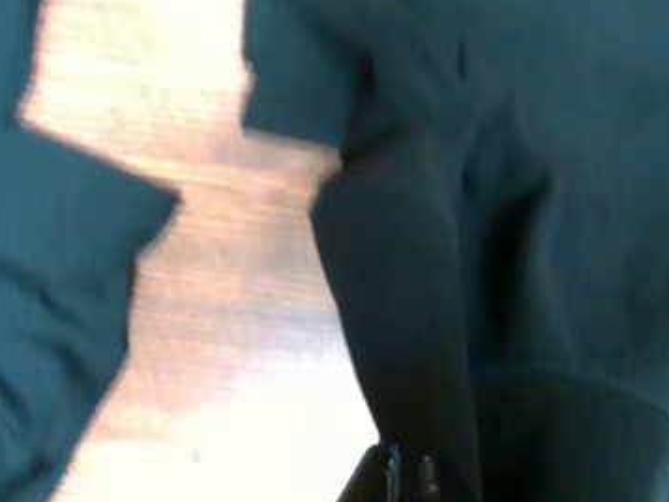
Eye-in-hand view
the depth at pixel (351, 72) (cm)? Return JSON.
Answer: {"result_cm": 29.3}
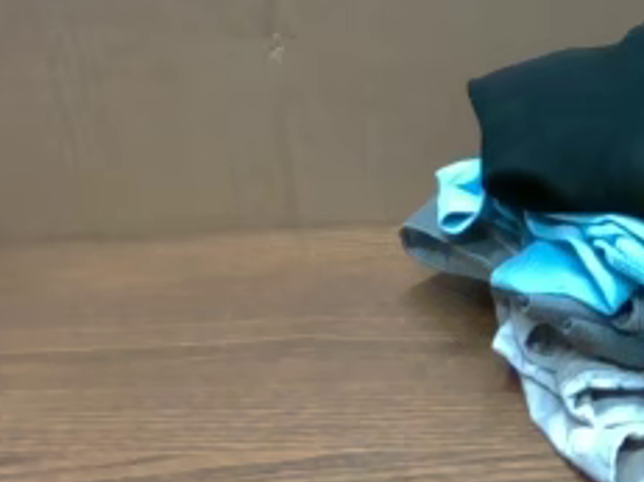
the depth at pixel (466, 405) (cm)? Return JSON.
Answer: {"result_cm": 42.9}
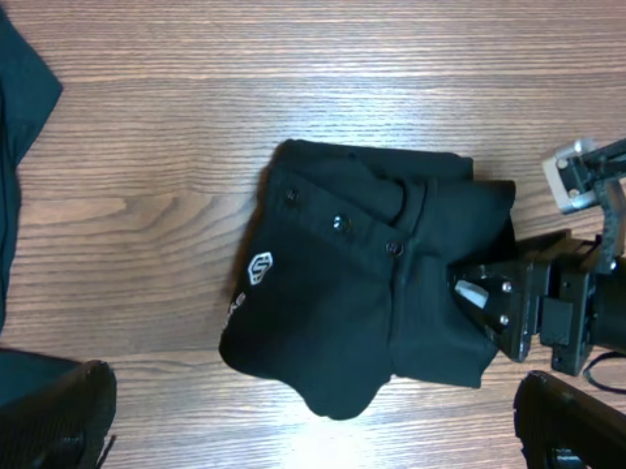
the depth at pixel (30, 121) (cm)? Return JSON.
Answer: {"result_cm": 30.4}
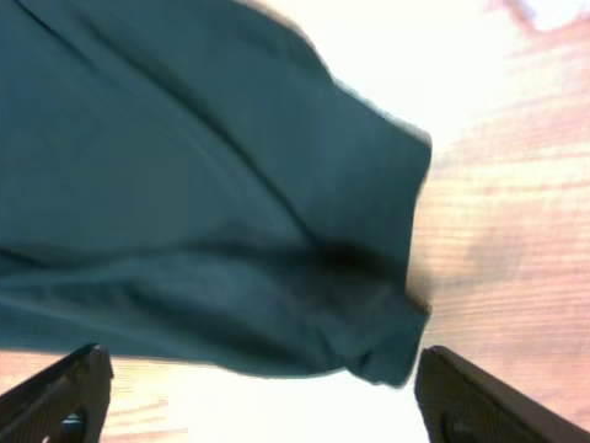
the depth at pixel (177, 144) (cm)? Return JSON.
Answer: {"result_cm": 28.7}
